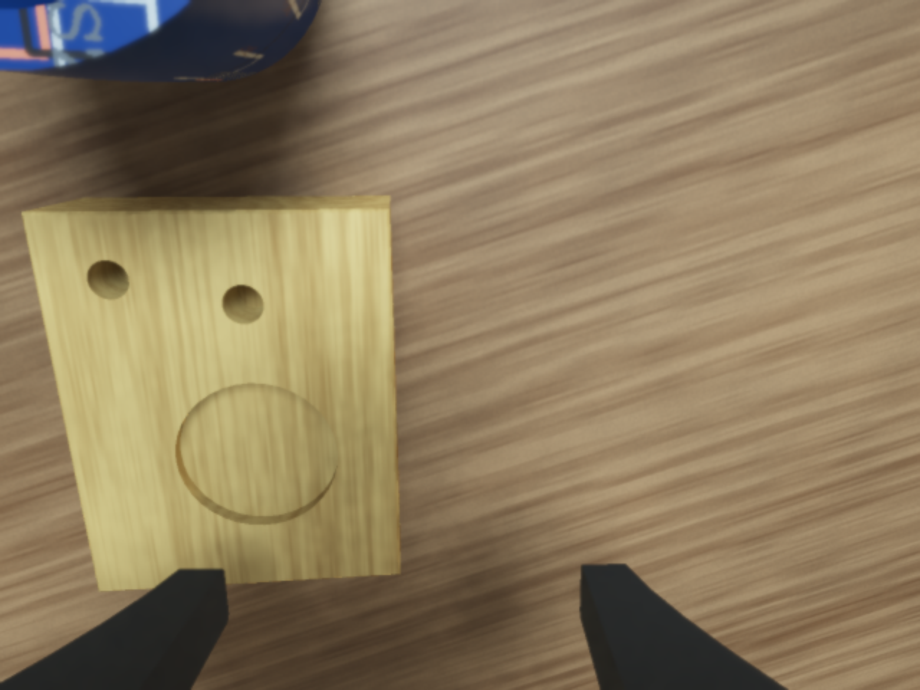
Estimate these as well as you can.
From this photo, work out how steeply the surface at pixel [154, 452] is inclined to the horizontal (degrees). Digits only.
0
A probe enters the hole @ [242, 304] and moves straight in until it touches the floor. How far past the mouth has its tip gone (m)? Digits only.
0.012
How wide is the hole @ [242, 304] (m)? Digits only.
0.007
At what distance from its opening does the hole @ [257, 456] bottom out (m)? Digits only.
0.003
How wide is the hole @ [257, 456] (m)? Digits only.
0.030
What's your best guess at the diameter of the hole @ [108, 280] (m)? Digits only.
0.007
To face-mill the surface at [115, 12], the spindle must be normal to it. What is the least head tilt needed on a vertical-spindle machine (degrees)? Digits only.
0
